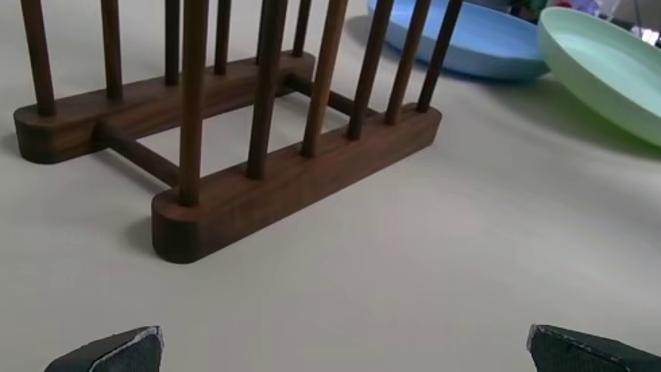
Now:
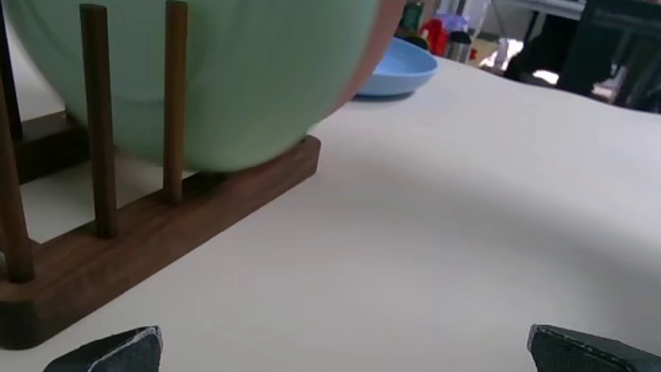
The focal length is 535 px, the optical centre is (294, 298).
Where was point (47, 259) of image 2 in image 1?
[209, 190]
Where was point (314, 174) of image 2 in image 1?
[433, 144]
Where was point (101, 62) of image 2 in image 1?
[278, 22]
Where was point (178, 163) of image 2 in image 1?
[320, 120]
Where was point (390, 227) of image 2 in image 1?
[503, 201]
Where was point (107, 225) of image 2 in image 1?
[257, 167]
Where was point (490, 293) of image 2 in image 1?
[596, 271]
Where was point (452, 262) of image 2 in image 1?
[561, 239]
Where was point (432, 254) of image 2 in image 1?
[542, 230]
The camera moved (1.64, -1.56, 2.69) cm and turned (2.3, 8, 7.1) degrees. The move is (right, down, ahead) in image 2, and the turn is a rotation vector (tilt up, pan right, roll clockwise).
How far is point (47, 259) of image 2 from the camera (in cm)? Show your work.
Match in image 1: (209, 190)
Lens distortion: small
Corrected for the turn = (209, 190) rotated by (-2.3, -8, -7.1) degrees = (119, 225)
Parallax in x = 119 − 47 = 72 px
Pixels from centre = 119 − 294 = -175 px
Depth = (focal length × move right − pixels from centre × move ahead) ÷ parallax = (535 × 1.64 − (-175) × 2.69) ÷ 72 = (877.4 − (-470.75)) ÷ 72 = 1348.15 ÷ 72 = 18.7 cm
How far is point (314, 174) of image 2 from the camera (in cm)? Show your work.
Match in image 1: (433, 144)
Lens distortion: small
Corrected for the turn = (433, 144) rotated by (-2.3, -8, -7.1) degrees = (337, 159)
Parallax in x = 337 − 314 = 23 px
Pixels from centre = 337 − 294 = 43 px
Depth = (focal length × move right − pixels from centre × move ahead) ÷ parallax = (535 × 1.64 − 43 × 2.69) ÷ 23 = (877.4 − 115.67) ÷ 23 = 761.73 ÷ 23 = 33.1 cm
